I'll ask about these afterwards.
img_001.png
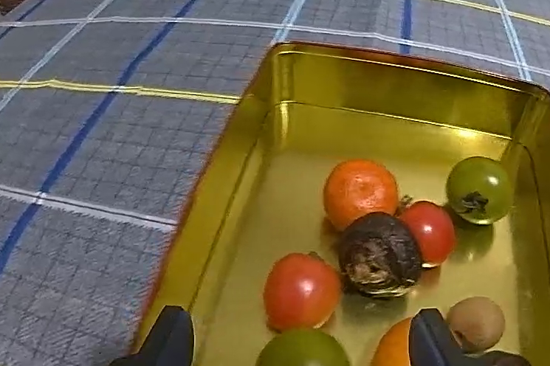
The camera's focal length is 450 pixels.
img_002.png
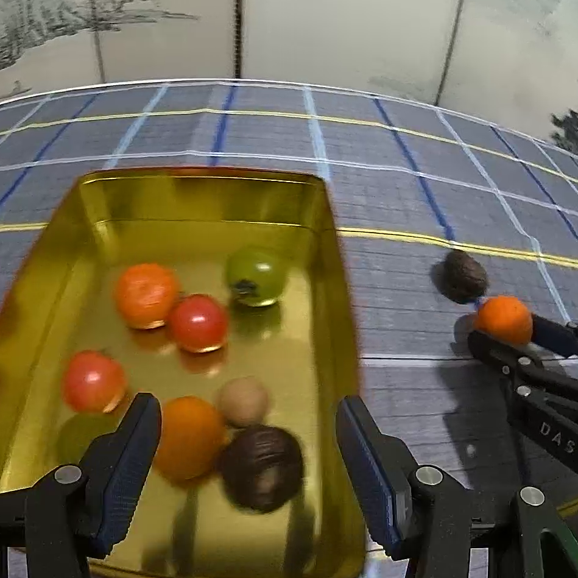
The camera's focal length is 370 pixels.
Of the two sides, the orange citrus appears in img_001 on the right.
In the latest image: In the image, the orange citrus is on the left.
